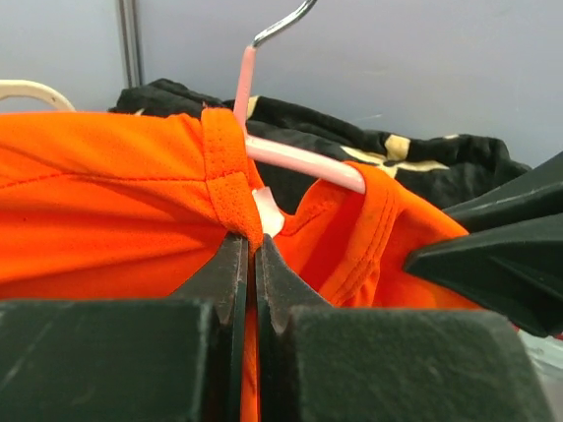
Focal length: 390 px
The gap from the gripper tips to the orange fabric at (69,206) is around 2.6 inches.
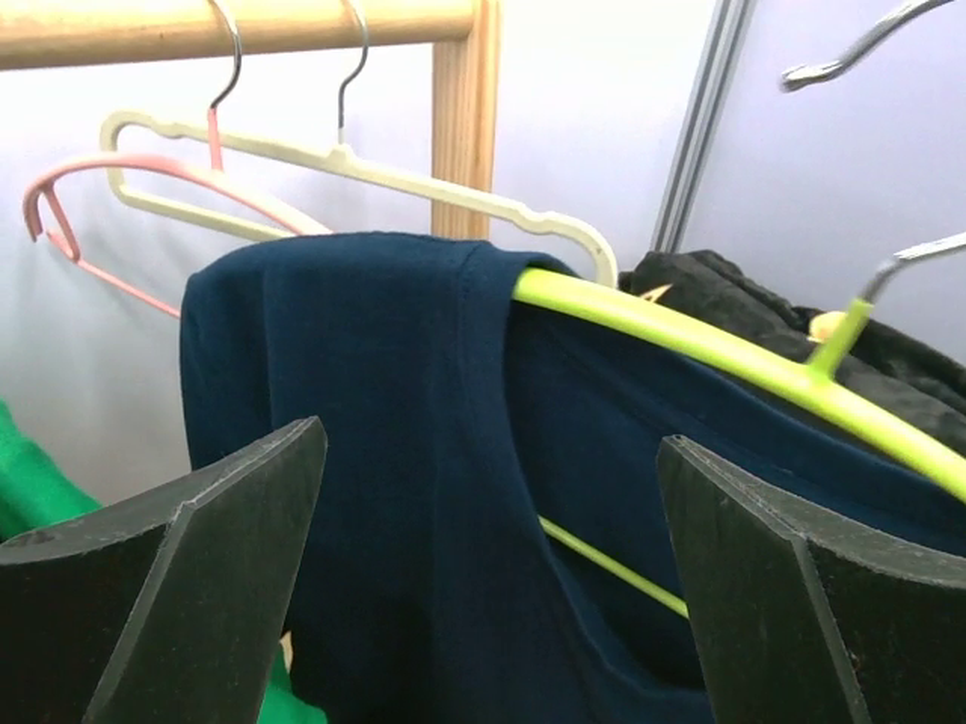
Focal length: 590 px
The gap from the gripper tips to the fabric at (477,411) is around 1.2 inches.
